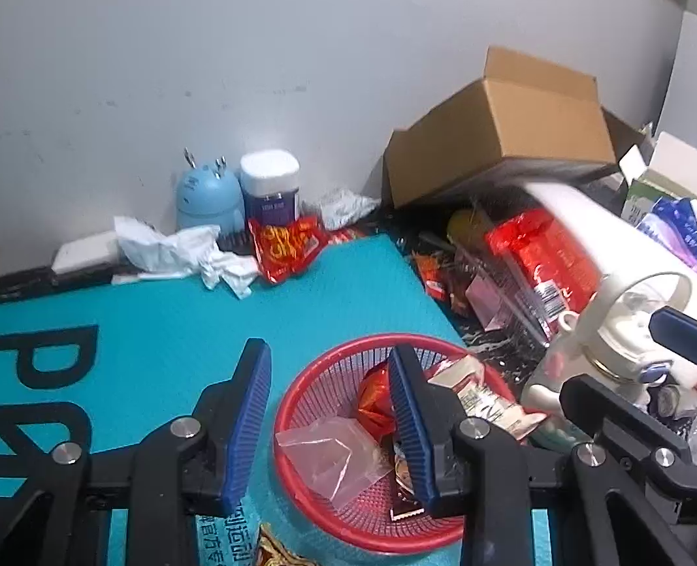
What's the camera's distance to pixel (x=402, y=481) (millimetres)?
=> 273 millimetres
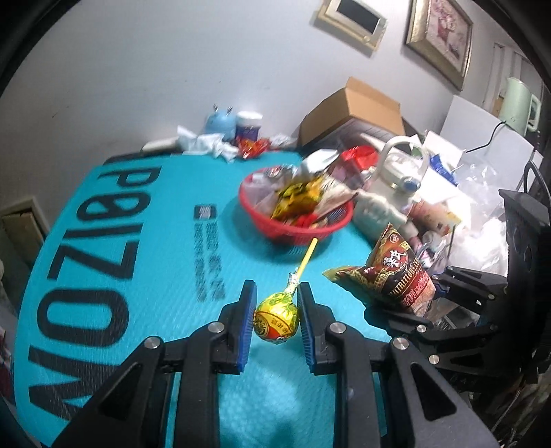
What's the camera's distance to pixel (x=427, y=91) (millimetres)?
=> 584 millimetres
